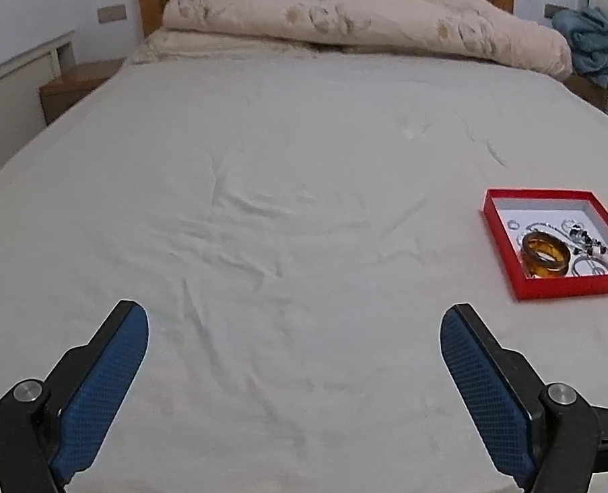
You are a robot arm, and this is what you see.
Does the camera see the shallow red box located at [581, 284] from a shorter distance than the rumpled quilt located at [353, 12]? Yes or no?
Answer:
yes
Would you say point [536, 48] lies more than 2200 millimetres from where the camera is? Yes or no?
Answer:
no
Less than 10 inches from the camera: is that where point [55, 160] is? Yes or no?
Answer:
no
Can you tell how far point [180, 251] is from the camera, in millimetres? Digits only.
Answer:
551
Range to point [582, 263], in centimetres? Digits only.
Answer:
50.2
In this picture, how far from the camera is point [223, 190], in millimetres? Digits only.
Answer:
676
